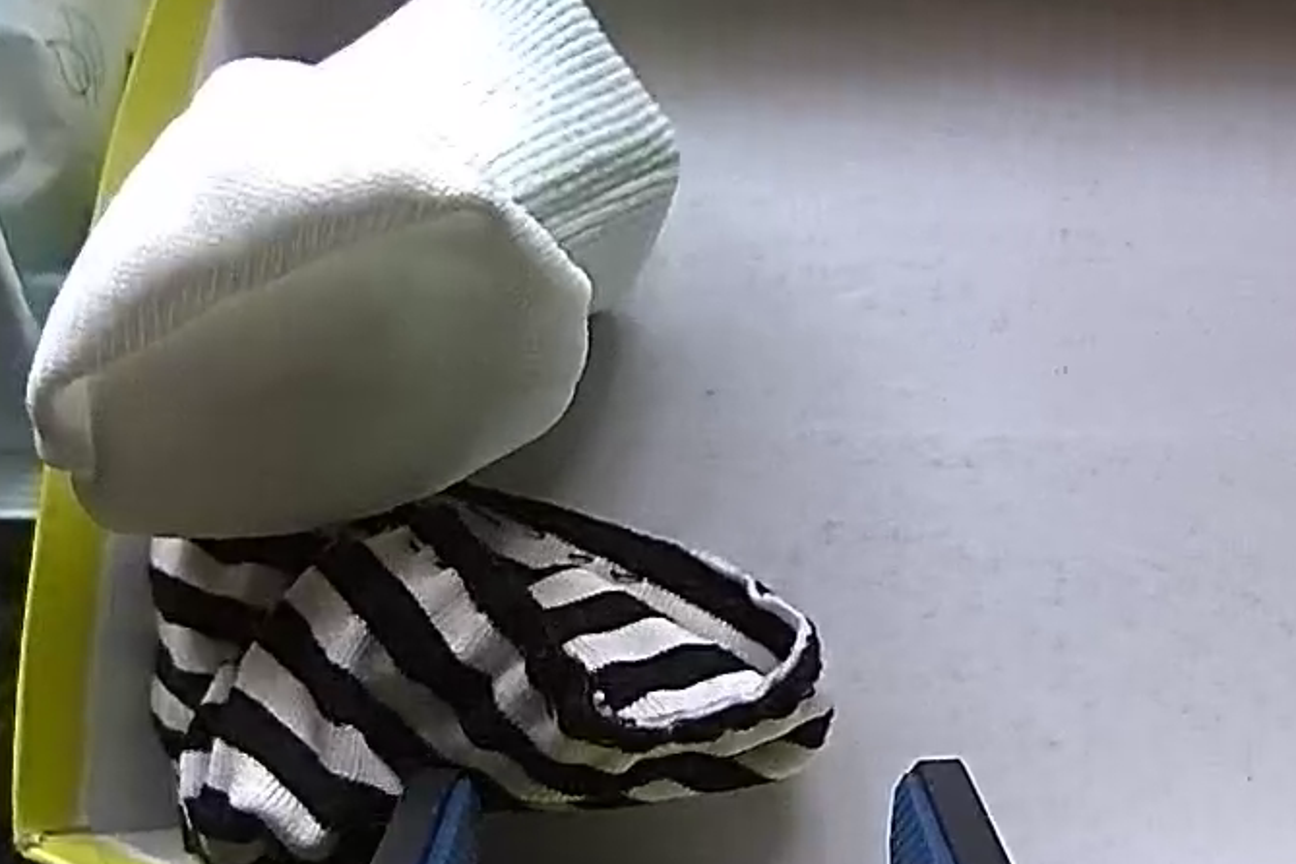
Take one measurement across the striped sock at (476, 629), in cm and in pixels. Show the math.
Physical size ≈ 3.5 cm
Edge pixels: (449, 488), (512, 807)
Apparent size = √((512 − 449)² + (807 − 488)²) = 325 px
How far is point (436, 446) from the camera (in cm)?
12.1
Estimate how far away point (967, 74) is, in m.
0.152
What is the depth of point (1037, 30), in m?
0.150
